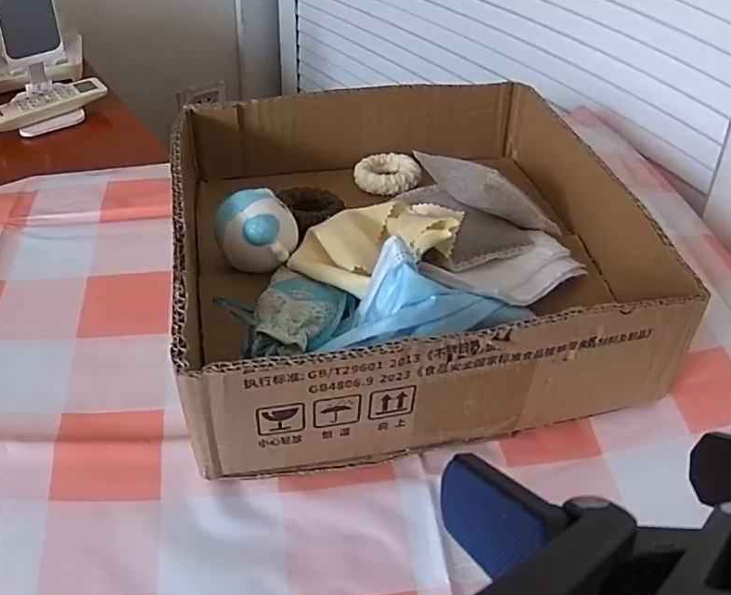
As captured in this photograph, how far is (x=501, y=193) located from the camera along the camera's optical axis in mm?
402

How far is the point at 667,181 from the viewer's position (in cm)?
58.9

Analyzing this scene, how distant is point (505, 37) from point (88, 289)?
1.675 feet

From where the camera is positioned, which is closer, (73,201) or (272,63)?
(73,201)

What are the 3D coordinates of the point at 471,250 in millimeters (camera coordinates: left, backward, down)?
(-62, -397, -27)

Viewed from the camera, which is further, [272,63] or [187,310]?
[272,63]

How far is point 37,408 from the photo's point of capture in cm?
33.5

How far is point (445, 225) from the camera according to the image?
0.356 metres

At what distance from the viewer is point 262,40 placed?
3.514 feet

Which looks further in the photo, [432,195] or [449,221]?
[432,195]

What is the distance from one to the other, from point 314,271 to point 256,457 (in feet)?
0.354

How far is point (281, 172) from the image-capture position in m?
0.494

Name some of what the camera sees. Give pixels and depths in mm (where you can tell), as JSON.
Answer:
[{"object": "grey pouch", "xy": [490, 228], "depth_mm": 408}, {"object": "shallow cardboard box", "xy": [420, 406], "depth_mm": 307}, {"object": "cream scrunchie", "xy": [386, 173], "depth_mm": 499}, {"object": "remote", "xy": [44, 103], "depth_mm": 674}, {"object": "checked tablecloth", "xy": [76, 340], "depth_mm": 376}, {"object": "dark scrunchie", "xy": [309, 200]}]

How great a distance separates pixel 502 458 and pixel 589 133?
373mm

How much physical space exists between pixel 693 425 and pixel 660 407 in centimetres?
2.3

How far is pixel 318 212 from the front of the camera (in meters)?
0.430

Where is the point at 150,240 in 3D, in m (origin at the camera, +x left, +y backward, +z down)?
(0.144, -0.449, -0.039)

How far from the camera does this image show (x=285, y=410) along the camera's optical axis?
287mm
